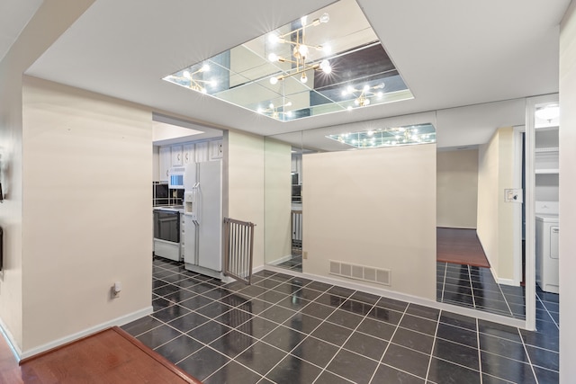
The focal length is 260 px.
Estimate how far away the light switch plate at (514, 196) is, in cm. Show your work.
Edges: (504, 195), (522, 195)
Physical size ≈ 24.7 cm
Size in pixels = 522 − 504 = 18 px
Distance from the camera = focal length × physical size ÷ size in pixels = 260 × 24.7 ÷ 18 = 356.8 cm
